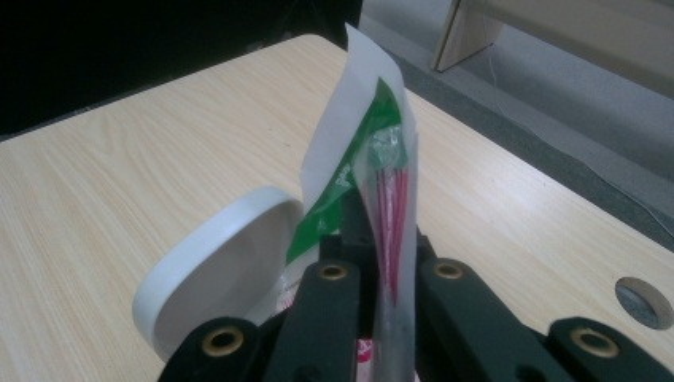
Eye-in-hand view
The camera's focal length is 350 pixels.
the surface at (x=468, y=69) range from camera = 72 inches
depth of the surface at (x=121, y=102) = 16 inches
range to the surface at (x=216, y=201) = 13 inches
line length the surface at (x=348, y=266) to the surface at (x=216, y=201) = 11 inches
